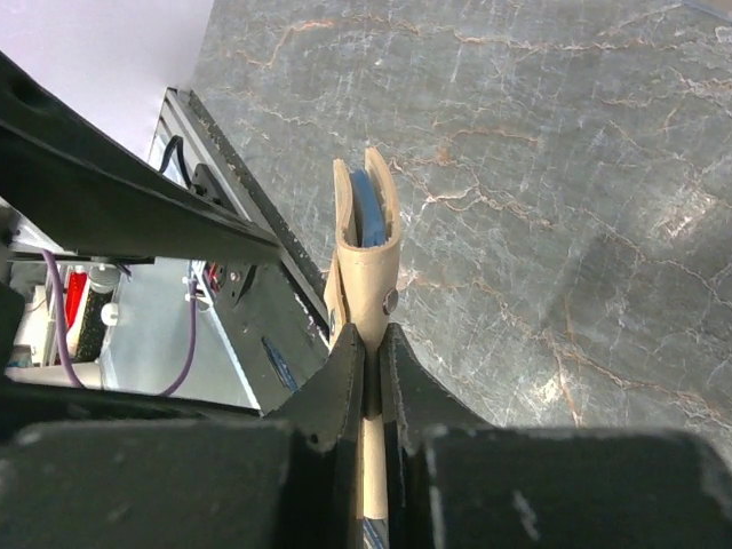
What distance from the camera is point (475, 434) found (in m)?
0.03

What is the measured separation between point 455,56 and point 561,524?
31.9 centimetres

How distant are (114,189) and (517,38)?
232 millimetres

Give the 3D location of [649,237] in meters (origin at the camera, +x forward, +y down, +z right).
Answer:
(0.213, -0.016, 0.125)

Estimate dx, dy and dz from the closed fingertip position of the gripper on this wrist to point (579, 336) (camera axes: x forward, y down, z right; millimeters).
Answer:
(86, 12, 100)

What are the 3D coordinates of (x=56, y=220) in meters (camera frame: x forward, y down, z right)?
(0.148, -0.016, -0.092)

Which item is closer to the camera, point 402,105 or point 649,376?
point 649,376

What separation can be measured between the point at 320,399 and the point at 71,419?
0.06 meters

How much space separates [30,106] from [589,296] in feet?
0.74

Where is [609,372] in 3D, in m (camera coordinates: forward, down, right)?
(0.223, 0.045, 0.112)

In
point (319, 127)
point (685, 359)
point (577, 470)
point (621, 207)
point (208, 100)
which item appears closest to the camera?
point (577, 470)

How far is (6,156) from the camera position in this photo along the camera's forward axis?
4.79 inches

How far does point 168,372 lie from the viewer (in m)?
0.66

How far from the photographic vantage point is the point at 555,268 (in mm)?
247

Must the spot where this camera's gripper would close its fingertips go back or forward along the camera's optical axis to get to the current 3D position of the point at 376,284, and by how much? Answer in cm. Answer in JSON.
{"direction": "back", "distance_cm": 3.0}

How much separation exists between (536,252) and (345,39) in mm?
251

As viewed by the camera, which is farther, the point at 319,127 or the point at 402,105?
the point at 319,127

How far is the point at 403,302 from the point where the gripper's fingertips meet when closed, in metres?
0.18

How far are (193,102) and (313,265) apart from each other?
376 mm

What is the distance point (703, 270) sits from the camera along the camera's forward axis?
19.6 centimetres

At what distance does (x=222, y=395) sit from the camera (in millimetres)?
526

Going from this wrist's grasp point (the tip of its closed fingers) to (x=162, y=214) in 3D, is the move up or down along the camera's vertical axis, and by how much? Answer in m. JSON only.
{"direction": "up", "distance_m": 0.035}

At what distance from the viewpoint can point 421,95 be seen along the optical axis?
0.33 meters

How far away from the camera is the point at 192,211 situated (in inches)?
5.72

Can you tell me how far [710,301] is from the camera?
194 millimetres

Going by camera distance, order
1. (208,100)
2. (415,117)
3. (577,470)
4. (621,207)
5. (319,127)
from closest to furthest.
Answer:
(577,470)
(621,207)
(415,117)
(319,127)
(208,100)

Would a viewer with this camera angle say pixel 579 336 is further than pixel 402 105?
No
